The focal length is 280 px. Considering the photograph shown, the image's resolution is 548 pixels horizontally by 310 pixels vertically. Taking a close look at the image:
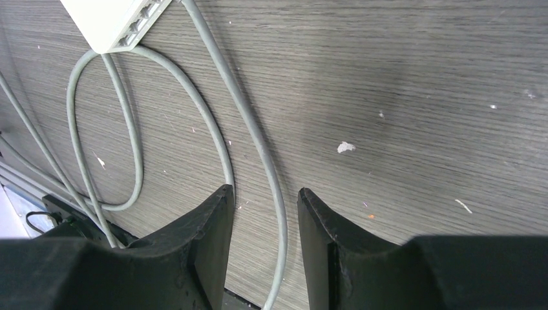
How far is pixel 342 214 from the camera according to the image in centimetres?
17.7

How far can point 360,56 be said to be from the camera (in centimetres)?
13.3

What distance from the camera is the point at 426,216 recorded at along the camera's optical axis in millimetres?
150

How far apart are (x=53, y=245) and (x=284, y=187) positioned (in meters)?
0.162

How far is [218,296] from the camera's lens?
0.338ft

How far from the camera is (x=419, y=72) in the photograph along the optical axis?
124 millimetres

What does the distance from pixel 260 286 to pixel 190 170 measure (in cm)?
12.4

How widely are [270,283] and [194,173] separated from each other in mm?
119

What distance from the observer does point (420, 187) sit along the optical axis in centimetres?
14.5

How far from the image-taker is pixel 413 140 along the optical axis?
137mm

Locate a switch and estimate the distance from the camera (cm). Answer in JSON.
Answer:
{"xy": [110, 23], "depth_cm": 17.1}

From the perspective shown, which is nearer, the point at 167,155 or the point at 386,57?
the point at 386,57

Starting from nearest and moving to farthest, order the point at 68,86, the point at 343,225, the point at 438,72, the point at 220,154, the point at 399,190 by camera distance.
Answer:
the point at 343,225
the point at 438,72
the point at 399,190
the point at 220,154
the point at 68,86

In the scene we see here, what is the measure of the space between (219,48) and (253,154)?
7.2cm

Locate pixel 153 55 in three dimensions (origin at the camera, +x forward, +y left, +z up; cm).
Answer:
(19.6, 8.3, 7.3)

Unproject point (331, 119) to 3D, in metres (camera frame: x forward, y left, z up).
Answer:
(0.154, -0.033, 0.022)

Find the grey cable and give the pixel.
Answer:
(254, 139)

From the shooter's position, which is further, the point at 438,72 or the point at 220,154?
the point at 220,154

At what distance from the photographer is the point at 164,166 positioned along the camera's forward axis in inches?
9.97
